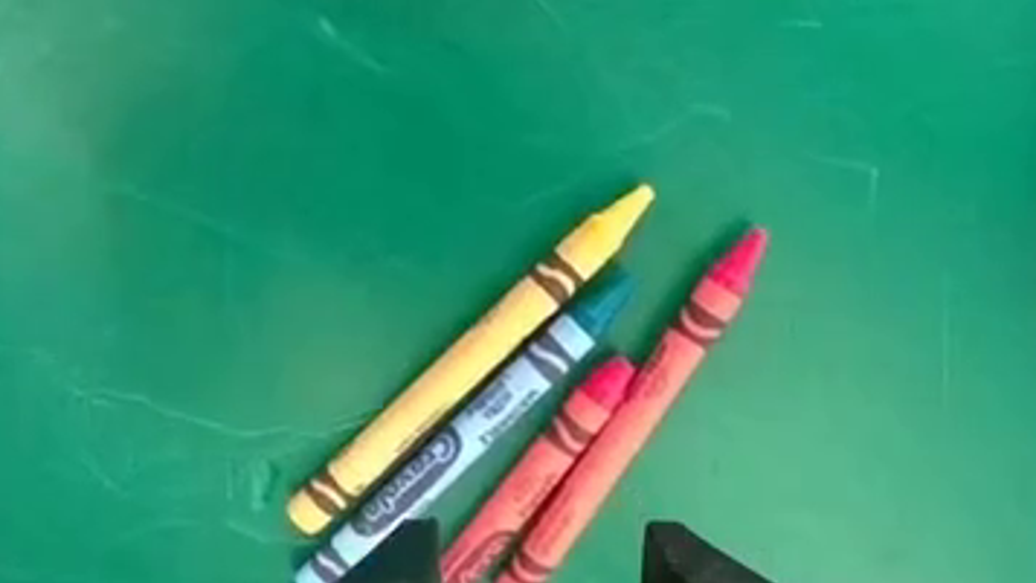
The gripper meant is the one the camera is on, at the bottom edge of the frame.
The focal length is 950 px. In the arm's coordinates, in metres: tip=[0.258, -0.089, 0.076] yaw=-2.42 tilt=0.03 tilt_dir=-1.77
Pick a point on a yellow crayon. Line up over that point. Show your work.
Yellow crayon: pixel (587, 247)
Where the gripper would land: (512, 371)
Error right in the image ≈ 0.014 m
Error up in the image ≈ 0.024 m
Image right, in the arm's axes = (cos(yaw), sin(yaw)) = (cos(-2.42), sin(-2.42)) = (-0.751, -0.661)
Image up, in the arm's axes = (-sin(yaw), cos(yaw)) = (0.661, -0.751)
Move = error right × image right + error up × image up = 0.014 × (-0.751, -0.661) + 0.024 × (0.661, -0.751) = (0.005, -0.027) m
Target = tip + move = (0.258, -0.089) + (0.005, -0.027) = (0.263, -0.116) m
Length of the move = √(0.005² + (-0.027)²) = 0.027 m
Already lined up (within 0.02 m)? 0.027 ≥ 0.02, so no
